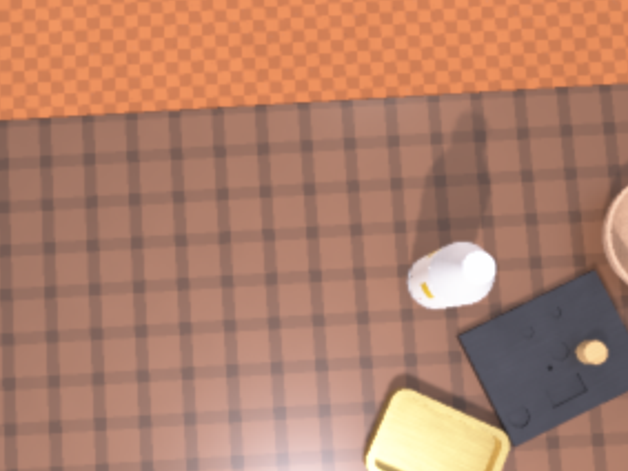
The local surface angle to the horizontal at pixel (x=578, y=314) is 0 degrees.
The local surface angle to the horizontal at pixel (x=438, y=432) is 0 degrees.
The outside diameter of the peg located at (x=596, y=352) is 25 millimetres.
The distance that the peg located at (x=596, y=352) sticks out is 25 millimetres.
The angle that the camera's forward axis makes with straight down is 8 degrees.
